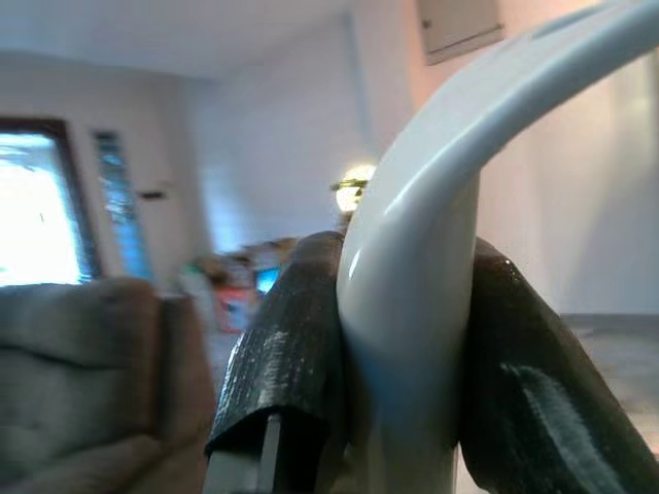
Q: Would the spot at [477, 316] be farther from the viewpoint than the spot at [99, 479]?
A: Nope.
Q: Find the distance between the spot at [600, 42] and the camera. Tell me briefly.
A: Depth: 61 millimetres.
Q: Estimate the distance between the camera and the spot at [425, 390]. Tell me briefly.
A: Estimated at 63 millimetres.
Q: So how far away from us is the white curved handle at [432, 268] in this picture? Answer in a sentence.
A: It's 56 millimetres away.
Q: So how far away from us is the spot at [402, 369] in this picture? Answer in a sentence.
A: I'd say 61 millimetres.
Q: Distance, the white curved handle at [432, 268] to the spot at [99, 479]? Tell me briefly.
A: 1091 millimetres
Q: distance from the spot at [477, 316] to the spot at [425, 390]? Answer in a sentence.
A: I'd say 14 millimetres.
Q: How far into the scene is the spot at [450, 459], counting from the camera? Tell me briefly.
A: Estimated at 72 millimetres.
